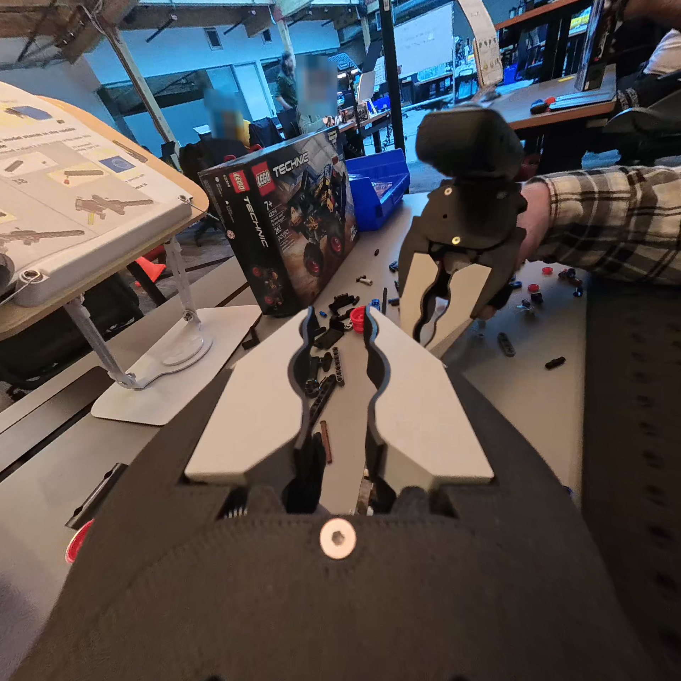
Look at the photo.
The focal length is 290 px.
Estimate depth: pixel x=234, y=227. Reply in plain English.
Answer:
Its depth is about 13.8 inches.
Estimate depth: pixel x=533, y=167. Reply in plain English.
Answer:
Its depth is about 57.8 inches.
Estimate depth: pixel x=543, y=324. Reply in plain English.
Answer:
Its depth is about 11.4 inches.
